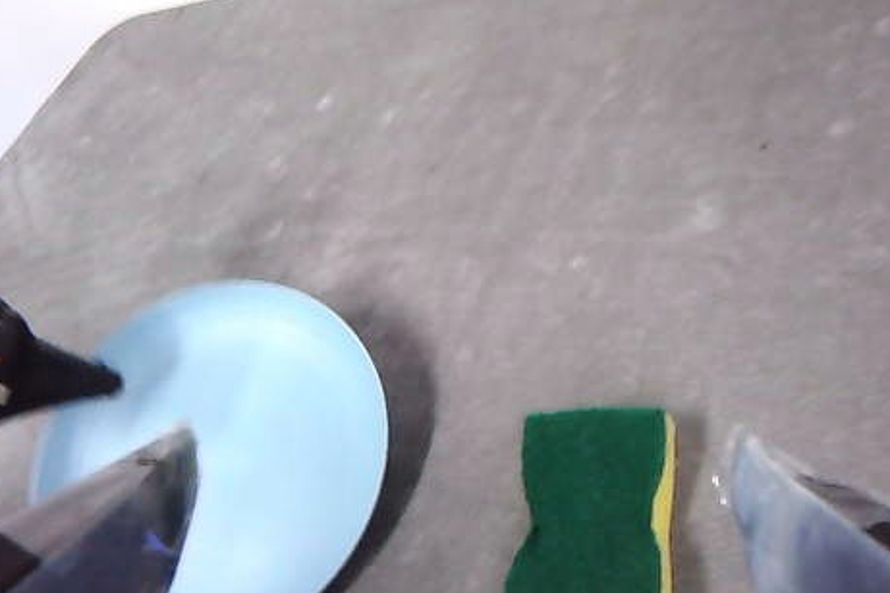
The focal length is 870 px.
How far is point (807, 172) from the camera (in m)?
0.468
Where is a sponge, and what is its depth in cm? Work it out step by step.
Pixel: (591, 530)
Opposite edges: (528, 534), (673, 536)
Size in pixels = sqrt((673 - 528)**2 + (536 - 534)**2) = 145 px
True size ~ 6.1 cm
Depth = focal length * true size / size in pixels = 870 * 6.1 / 145 = 36.6 cm
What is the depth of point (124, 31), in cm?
101.6
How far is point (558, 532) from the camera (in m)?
0.370
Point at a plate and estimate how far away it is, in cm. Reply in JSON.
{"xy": [228, 462], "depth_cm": 51.1}
